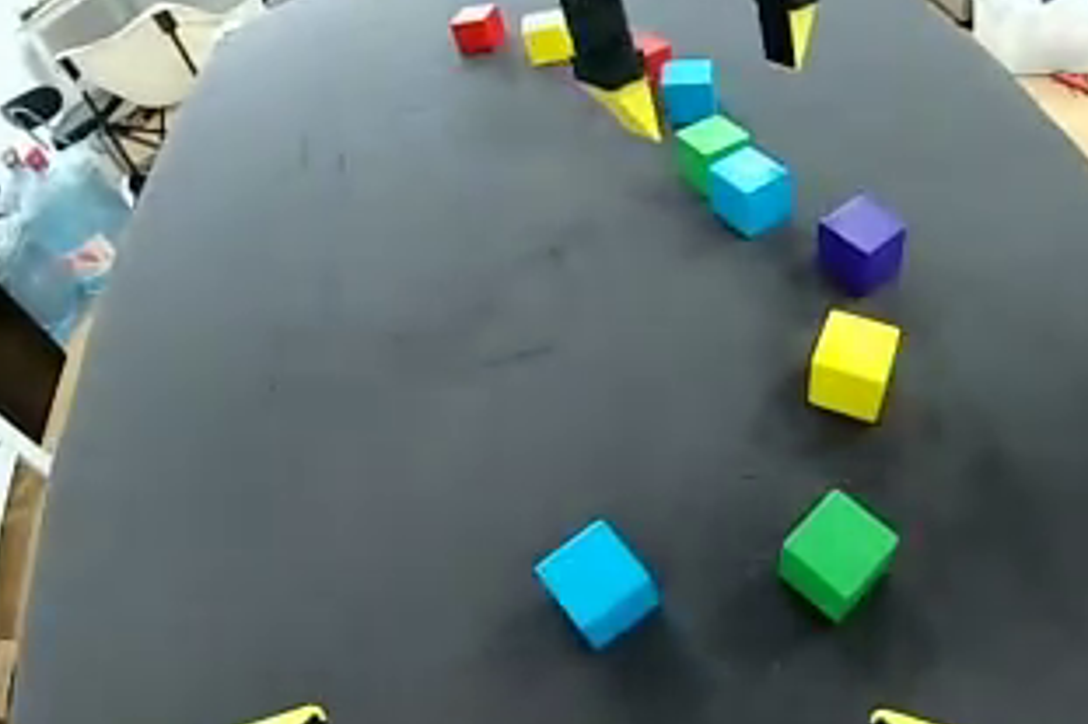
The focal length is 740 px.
If a laser pointer held at the blue cube at (585, 575) put its dot on the green cube at (834, 550), in which direction across the image was it shining, right or left? right
If the blue cube at (585, 575) were moved slightly rightward in the frame, would it get farther from the purple cube at (858, 243) in the image? no
